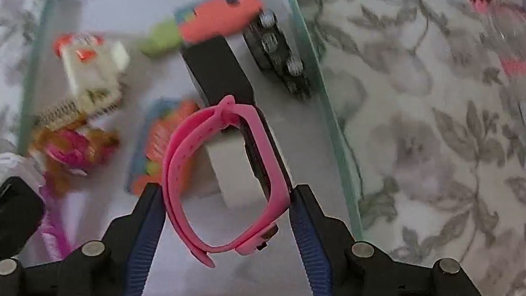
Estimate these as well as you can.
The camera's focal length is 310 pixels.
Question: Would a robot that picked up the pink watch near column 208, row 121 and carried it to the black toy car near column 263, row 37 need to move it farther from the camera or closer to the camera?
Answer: farther

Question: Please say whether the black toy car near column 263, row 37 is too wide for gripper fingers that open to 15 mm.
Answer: yep

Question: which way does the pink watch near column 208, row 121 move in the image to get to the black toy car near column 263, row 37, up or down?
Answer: up

